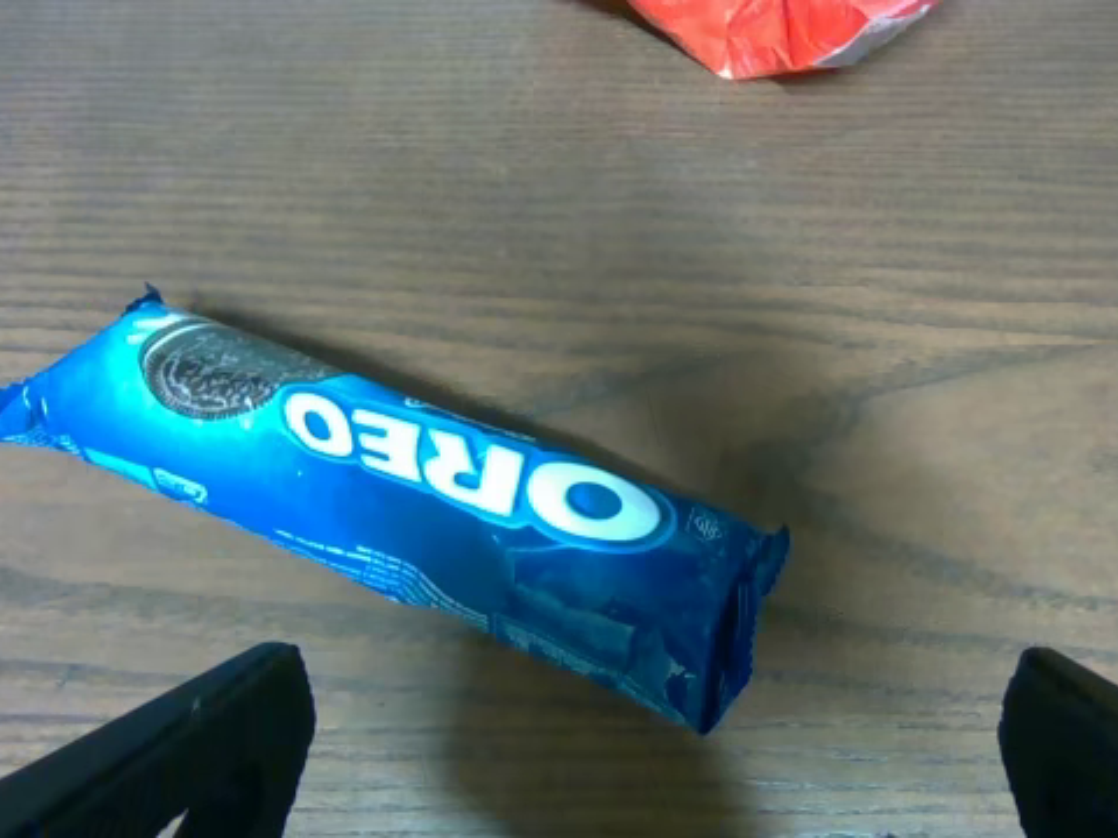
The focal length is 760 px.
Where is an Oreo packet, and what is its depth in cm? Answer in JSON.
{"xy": [462, 515], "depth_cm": 16.1}
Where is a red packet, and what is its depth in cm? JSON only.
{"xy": [755, 38], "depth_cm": 23.8}
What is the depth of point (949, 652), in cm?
18.8
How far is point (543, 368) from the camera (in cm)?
21.6
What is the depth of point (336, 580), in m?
0.196
